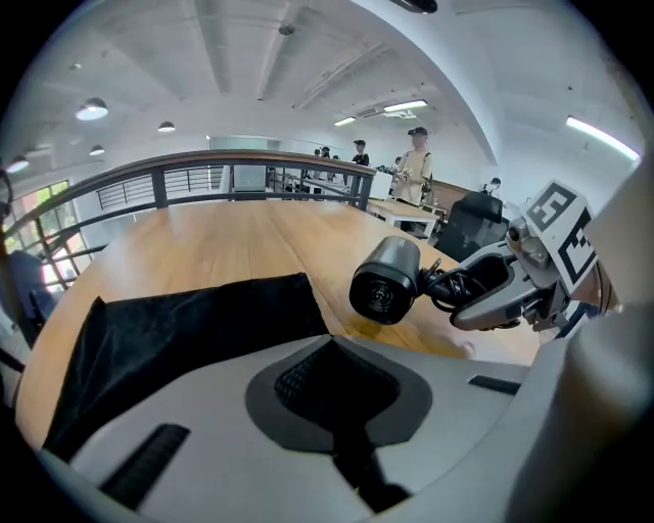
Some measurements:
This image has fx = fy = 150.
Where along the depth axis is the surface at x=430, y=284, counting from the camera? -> It's about 160mm away.
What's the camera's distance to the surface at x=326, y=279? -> Maybe 251mm.
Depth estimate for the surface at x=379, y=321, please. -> Looks like 155mm.
